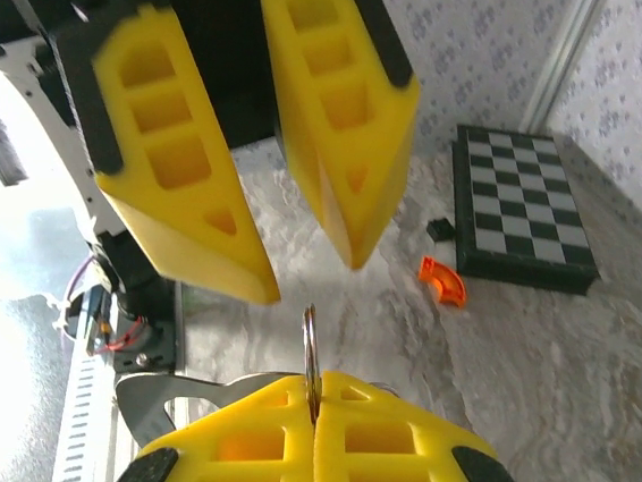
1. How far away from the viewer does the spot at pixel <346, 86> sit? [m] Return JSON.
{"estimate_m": 0.091}
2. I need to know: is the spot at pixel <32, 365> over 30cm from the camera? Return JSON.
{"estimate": true}
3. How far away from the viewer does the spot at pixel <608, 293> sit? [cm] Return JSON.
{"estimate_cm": 63.3}
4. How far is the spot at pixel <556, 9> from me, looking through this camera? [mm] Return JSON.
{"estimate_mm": 773}
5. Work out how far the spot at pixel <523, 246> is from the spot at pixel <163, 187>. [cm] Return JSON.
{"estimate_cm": 63.0}
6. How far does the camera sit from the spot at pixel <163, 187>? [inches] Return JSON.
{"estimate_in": 3.5}
